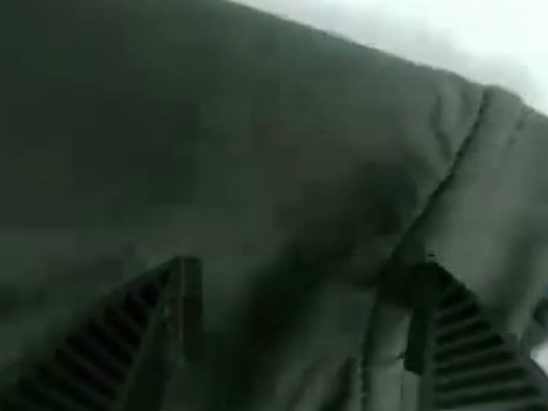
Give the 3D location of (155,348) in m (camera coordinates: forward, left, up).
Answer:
(0.113, 0.019, -0.022)

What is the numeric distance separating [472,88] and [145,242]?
0.07 meters

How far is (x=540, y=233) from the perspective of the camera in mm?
148

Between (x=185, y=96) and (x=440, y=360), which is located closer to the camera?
(x=440, y=360)

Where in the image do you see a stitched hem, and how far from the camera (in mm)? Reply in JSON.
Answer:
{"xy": [512, 180], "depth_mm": 145}

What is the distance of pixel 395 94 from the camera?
0.14m

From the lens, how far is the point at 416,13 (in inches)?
5.84

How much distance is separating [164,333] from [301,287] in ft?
0.13

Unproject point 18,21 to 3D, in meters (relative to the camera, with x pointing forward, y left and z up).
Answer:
(0.133, 0.049, 0.035)

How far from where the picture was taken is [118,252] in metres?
0.14

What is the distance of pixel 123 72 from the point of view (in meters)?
0.14

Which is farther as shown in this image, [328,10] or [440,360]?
[328,10]

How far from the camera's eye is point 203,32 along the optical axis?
0.456 feet

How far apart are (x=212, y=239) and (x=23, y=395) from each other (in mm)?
59

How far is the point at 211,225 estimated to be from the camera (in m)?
0.15

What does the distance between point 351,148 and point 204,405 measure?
0.197ft

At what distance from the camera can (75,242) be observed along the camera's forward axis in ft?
0.47

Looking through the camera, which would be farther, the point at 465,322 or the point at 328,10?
the point at 328,10
